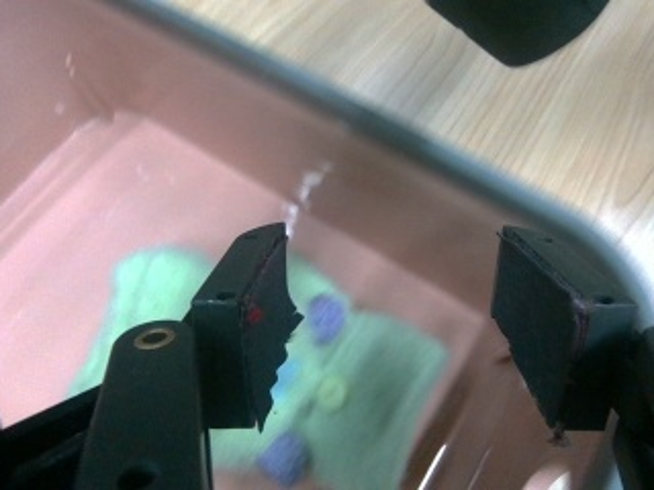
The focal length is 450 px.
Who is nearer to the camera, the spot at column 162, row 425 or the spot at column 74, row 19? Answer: The spot at column 162, row 425.
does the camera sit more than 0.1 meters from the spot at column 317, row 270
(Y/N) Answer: Y.
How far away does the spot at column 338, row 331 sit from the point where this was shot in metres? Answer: About 0.155 meters.
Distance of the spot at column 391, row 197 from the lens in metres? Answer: About 0.155 meters.
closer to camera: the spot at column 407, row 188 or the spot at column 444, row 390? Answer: The spot at column 407, row 188.
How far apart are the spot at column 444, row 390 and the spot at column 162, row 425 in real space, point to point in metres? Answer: About 0.147 meters.
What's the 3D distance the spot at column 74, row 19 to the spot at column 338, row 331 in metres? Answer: About 0.168 meters.
